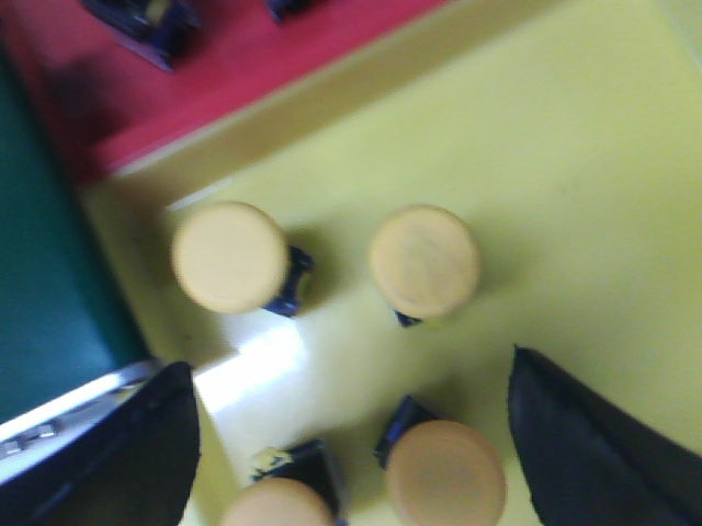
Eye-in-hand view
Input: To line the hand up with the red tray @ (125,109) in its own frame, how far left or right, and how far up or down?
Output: The sideways and vertical offset from the gripper's axis to the red tray @ (125,109) is 115 mm to the left and 42 mm up.
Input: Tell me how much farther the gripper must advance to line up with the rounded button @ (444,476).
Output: The rounded button @ (444,476) is 38 mm ahead.
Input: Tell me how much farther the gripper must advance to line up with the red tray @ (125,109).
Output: The red tray @ (125,109) is 179 mm ahead.
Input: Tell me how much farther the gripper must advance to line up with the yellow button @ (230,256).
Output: The yellow button @ (230,256) is 70 mm ahead.
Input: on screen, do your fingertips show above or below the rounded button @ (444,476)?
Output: The fingertips appear above the rounded button @ (444,476) in the image.
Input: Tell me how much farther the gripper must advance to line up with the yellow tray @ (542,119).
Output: The yellow tray @ (542,119) is 171 mm ahead.
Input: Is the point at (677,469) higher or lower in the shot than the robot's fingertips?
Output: In the shot, the point at (677,469) appears lower than the robot's fingertips.
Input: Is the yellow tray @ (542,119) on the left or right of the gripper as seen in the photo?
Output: Right, I think.
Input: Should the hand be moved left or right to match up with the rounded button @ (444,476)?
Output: Pretty sure it's right.
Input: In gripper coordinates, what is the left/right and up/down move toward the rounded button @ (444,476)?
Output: It's 27 mm to the right and 56 mm down.
